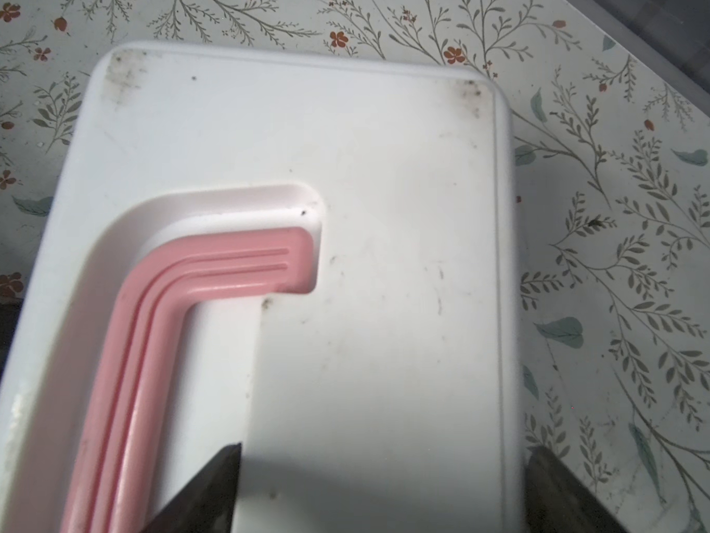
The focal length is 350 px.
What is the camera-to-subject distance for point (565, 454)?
19.7cm

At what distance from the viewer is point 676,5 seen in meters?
0.26

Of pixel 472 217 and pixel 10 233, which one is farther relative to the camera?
pixel 10 233

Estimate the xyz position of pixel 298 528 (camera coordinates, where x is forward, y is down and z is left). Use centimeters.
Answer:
(8.3, 5.7, 1.3)

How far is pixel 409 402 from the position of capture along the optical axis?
0.09 m

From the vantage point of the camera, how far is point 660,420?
0.20m

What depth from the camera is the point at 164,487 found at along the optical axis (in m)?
0.09

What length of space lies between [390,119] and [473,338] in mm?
68

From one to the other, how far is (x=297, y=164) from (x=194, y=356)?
0.06 meters

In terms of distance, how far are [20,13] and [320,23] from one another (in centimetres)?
22.1

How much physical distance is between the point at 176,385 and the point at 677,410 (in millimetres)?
274

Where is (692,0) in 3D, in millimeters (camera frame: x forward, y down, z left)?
(249, -193, -262)

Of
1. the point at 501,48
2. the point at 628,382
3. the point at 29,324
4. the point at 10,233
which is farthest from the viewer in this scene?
the point at 501,48

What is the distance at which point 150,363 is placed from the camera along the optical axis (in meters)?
0.10

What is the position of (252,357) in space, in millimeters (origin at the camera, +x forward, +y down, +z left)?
(97, 23, 27)

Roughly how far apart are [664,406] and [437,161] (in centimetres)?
22.2

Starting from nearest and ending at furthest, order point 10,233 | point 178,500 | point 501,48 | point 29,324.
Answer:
1. point 178,500
2. point 29,324
3. point 10,233
4. point 501,48

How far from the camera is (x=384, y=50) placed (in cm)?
26.9

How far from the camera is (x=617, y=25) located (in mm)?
280

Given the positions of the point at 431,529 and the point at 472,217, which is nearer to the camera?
the point at 431,529

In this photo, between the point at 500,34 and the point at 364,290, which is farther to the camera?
the point at 500,34

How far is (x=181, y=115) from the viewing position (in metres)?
0.11

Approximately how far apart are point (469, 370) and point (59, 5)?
0.38m
